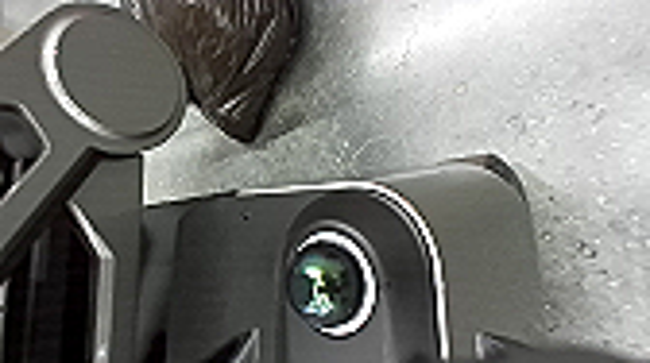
the surface at x=334, y=299 depth estimate = 17 centimetres
the surface at x=590, y=326 depth estimate = 34 centimetres
the surface at x=373, y=48 depth estimate = 50 centimetres
